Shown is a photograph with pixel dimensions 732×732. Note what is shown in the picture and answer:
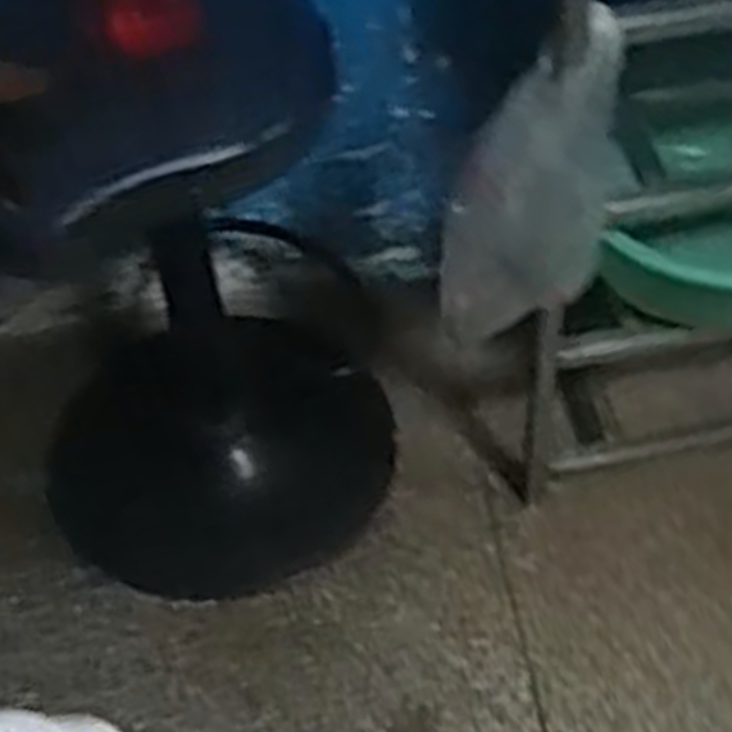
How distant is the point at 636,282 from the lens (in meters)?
1.282

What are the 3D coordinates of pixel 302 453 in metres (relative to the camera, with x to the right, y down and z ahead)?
(-0.070, 0.100, 1.560)

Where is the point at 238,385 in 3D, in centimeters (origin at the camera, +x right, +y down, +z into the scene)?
(-14.6, 2.4, 160.7)

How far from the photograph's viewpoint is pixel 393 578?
1509mm

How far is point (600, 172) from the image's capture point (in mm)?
1167

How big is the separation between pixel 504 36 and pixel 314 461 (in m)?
0.515

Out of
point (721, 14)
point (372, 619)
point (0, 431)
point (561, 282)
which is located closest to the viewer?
point (721, 14)

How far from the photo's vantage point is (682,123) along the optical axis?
133.9cm

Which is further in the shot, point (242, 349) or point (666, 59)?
point (242, 349)

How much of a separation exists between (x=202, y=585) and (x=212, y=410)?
0.205m

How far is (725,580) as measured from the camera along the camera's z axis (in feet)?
4.896

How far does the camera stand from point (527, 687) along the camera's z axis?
1.433 metres

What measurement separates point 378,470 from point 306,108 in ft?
1.845

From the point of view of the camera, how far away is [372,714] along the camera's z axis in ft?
4.649

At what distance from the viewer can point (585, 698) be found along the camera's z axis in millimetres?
1422

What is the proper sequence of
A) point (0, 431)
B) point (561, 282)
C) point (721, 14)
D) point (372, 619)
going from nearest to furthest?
point (721, 14)
point (561, 282)
point (372, 619)
point (0, 431)

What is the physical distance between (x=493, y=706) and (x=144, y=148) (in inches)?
27.16

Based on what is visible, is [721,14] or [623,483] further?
[623,483]

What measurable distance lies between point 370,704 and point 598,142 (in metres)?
0.638

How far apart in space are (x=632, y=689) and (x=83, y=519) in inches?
24.60

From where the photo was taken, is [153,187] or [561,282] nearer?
[153,187]

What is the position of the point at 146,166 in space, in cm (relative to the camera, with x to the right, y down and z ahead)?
(-16.8, -15.3, 108.8)

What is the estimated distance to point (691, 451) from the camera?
157.6 centimetres
